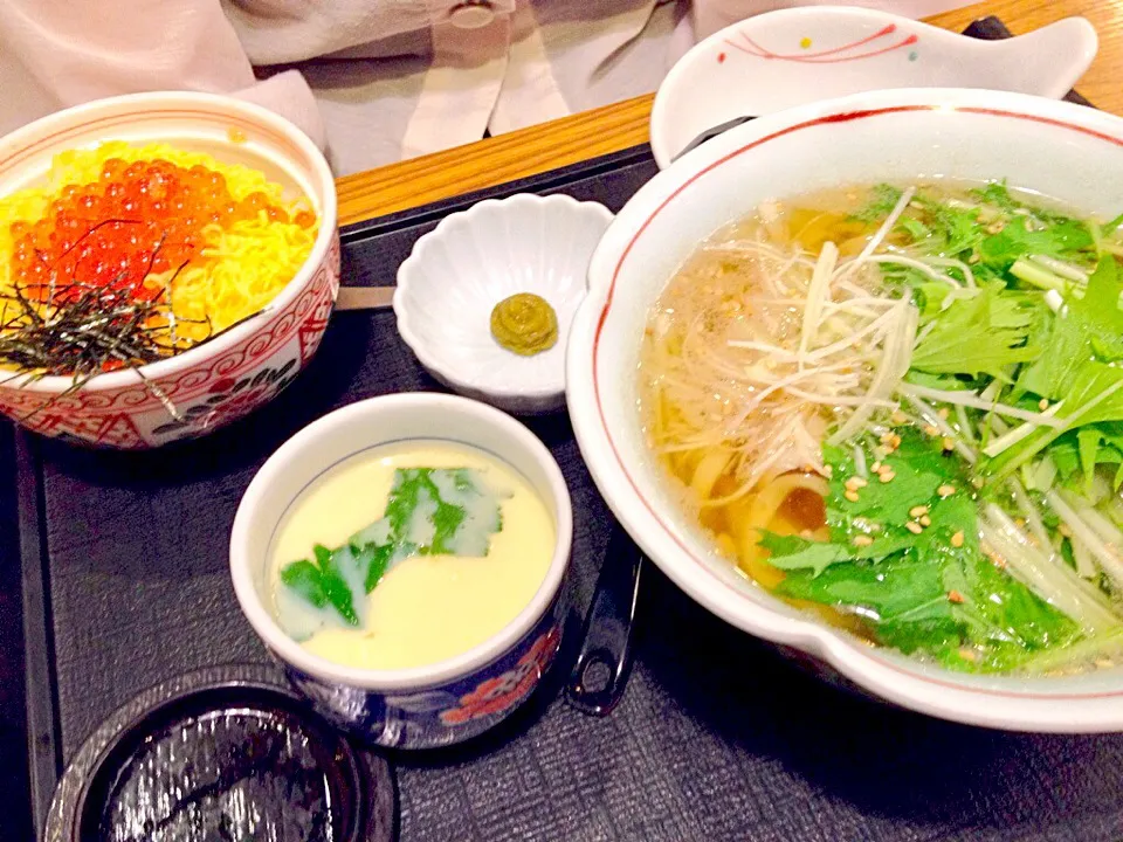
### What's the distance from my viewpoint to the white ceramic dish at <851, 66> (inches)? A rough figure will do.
around 16in

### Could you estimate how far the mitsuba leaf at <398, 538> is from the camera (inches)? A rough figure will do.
around 11in

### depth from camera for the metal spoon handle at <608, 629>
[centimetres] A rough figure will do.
around 28cm

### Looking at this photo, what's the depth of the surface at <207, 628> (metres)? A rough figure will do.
around 0.29m

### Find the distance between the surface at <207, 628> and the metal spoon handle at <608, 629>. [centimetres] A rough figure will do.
around 10cm

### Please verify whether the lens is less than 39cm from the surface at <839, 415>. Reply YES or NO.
YES

